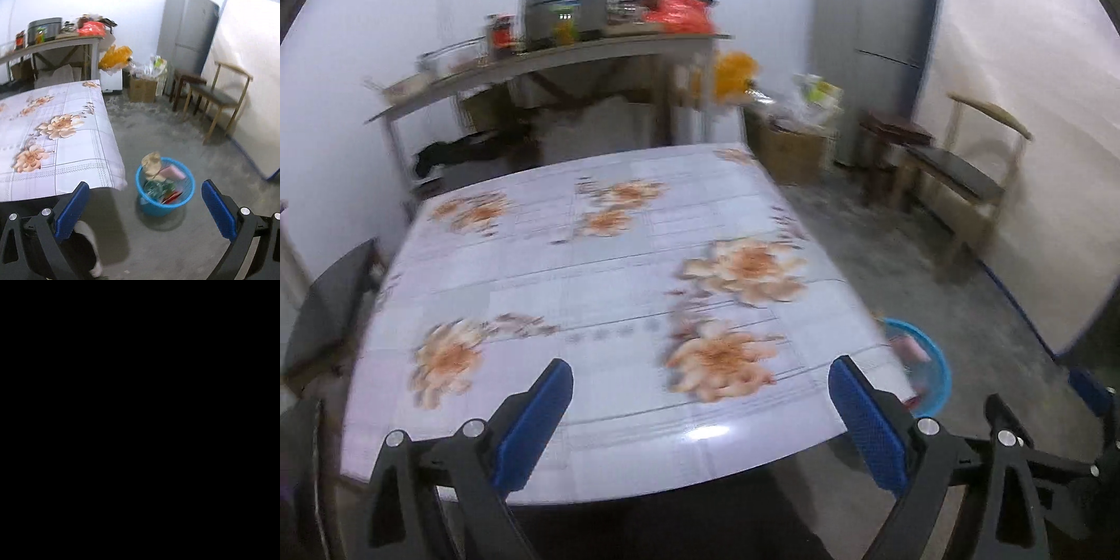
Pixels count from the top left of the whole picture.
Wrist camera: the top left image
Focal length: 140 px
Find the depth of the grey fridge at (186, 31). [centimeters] 125.8 centimeters
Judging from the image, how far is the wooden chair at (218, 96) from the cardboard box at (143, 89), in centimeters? 82.8 centimeters
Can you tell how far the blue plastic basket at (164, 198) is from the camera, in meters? 0.533 meters
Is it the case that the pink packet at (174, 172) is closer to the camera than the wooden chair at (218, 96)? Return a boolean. true
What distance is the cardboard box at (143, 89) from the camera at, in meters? 1.480 meters
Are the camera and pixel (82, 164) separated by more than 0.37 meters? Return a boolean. false
